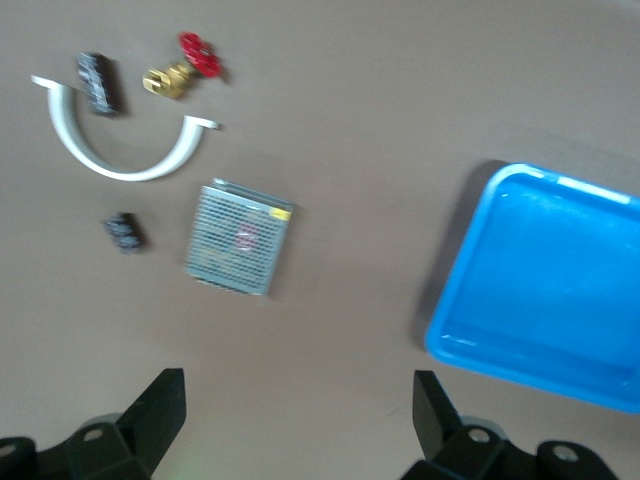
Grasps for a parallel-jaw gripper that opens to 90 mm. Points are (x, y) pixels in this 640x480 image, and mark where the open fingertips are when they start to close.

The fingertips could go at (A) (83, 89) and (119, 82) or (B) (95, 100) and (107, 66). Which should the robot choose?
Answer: A

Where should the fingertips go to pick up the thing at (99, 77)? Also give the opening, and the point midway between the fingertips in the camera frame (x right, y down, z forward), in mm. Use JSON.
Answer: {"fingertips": [[76, 86], [128, 91]], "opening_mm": 60, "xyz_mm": [-253, -178, 441]}

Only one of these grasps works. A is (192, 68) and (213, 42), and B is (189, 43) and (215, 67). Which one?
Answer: A

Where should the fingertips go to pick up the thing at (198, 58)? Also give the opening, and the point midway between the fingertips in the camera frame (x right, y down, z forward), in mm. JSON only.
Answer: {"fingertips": [[190, 69], [217, 46]], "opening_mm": 39, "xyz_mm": [-130, -204, 422]}

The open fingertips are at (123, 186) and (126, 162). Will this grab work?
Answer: Yes

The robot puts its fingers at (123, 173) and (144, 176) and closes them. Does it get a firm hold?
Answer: No

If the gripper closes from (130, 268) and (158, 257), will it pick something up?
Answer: No

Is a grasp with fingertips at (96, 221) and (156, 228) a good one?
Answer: Yes

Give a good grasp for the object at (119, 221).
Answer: [[108, 199], [149, 261]]

